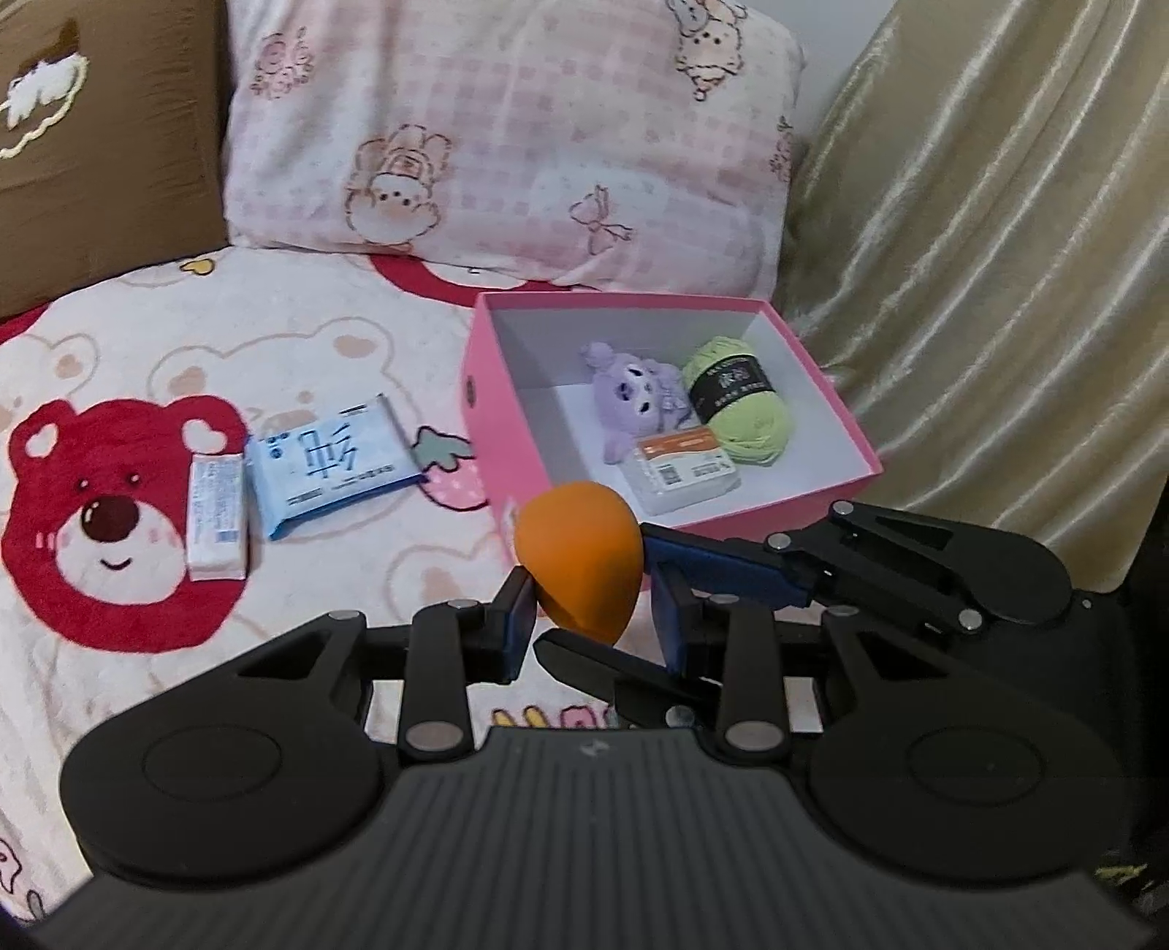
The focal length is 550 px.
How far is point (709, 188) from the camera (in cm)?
54.5
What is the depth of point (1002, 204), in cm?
53.3
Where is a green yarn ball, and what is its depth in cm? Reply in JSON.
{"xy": [757, 424], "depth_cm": 45.6}
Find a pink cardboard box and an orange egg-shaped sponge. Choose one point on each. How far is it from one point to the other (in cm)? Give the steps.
Pink cardboard box: at (554, 437), depth: about 45.5 cm
Orange egg-shaped sponge: at (578, 536), depth: about 14.8 cm
Difference in the image plane: about 4.4 cm
Depth difference = 45.5 - 14.8 = 30.7 cm
Total distance = sqrt(difference in the image plane^2 + depth difference^2) = sqrt(4.4^2 + 30.7^2) = 31.0 cm
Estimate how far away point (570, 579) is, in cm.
14.6
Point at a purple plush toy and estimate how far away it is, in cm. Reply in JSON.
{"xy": [639, 397], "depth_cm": 46.0}
